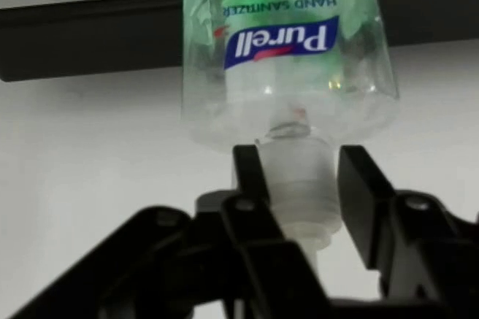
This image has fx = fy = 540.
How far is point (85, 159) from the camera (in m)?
0.374
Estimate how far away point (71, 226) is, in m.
0.345
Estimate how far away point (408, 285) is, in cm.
11.2
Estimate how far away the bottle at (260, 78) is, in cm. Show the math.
Real size ≈ 7.0 cm
Edge pixels: (183, 78), (394, 78)
Size in pixels = 394 - 183 = 211 px
Distance from the camera = focal length * real size / size in pixels = 540 * 7.0 / 211 = 17.9 cm
